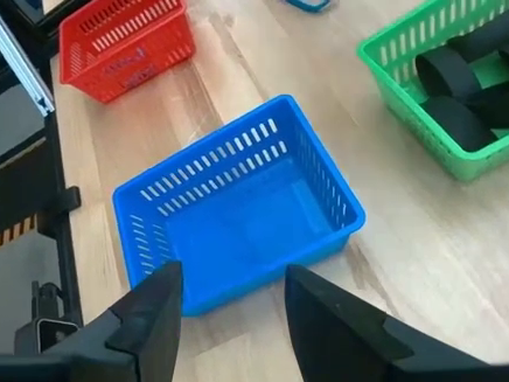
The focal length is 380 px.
* **EE vertical move in image to aim at the red basket at (x=120, y=33):** Up
* **the green basket at (x=447, y=18) offset left or right of the gripper:** 15.6 cm right
* **fingertips → the blue basket at (x=242, y=208):** 19.8 cm
* **fingers to the green basket at (x=447, y=18) forward along the approach axis:** 18.8 cm
* **Hand cam up/down from the gripper axis for the green basket at (x=447, y=18):** Up
* **side shift to align with the red basket at (x=120, y=33):** 11.0 cm left
